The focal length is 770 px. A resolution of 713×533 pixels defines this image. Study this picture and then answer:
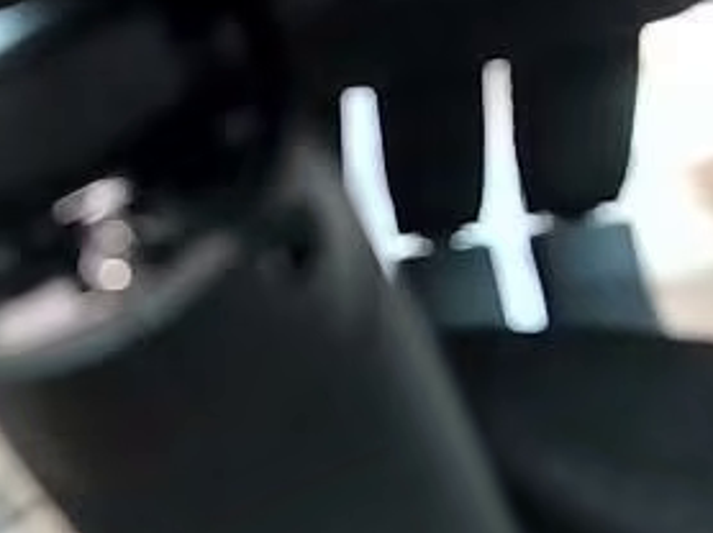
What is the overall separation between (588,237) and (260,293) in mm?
89

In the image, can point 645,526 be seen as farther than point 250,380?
Yes

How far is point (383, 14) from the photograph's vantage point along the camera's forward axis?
0.094 m

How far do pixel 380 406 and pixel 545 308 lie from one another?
0.070 metres

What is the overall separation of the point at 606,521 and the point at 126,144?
0.239 ft

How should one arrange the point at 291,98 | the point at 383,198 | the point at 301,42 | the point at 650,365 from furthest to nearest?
the point at 383,198 → the point at 650,365 → the point at 301,42 → the point at 291,98

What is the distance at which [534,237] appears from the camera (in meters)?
0.144

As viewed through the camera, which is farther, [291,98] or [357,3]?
[357,3]

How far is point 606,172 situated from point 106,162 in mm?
97

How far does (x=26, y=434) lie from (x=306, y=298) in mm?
28

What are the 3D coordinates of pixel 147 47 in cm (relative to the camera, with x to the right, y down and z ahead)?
(-1.7, -1.8, 6.1)

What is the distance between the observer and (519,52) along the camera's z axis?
12.0 centimetres

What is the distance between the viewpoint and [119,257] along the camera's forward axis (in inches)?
2.51

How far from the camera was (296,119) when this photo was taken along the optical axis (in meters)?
0.065

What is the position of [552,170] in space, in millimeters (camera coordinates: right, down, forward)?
(33, -17, 140)

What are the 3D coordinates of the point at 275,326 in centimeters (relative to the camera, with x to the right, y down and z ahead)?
(-0.7, 0.5, 6.8)

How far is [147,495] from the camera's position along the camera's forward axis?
0.232ft

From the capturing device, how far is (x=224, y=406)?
69 millimetres

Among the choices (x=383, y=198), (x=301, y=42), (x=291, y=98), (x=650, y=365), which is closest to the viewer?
(x=291, y=98)

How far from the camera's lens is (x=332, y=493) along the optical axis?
0.253 ft

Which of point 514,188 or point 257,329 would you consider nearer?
point 257,329

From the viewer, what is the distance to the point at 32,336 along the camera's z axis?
2.43 inches
